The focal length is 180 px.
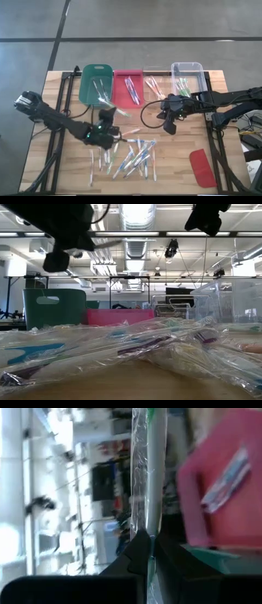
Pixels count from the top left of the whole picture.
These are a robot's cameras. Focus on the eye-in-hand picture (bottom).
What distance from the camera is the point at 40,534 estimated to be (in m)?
2.84

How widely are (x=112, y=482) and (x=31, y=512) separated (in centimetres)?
138.2

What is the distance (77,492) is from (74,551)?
1.05 meters

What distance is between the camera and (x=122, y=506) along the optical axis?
320.5 centimetres

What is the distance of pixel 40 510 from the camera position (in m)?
2.91

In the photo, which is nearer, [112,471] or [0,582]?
[0,582]

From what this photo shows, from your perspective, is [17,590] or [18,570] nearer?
[17,590]

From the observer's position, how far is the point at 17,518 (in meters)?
2.61

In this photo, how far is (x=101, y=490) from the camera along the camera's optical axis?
312.6 centimetres

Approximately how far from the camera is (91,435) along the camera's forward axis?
3.47 m

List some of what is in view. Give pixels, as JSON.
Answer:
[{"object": "handle", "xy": [154, 500]}, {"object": "green-accented toothbrush", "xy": [149, 468]}]

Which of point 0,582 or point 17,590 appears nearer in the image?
point 17,590

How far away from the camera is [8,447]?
2598 mm

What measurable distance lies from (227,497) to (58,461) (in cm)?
337.4

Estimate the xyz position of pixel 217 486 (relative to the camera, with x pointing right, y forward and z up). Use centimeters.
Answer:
(18.1, 36.4, 4.2)

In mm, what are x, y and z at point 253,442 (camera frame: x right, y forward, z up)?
(155, 218, 80)

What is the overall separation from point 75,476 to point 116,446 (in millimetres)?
994

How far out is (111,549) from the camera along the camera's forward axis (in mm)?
3180
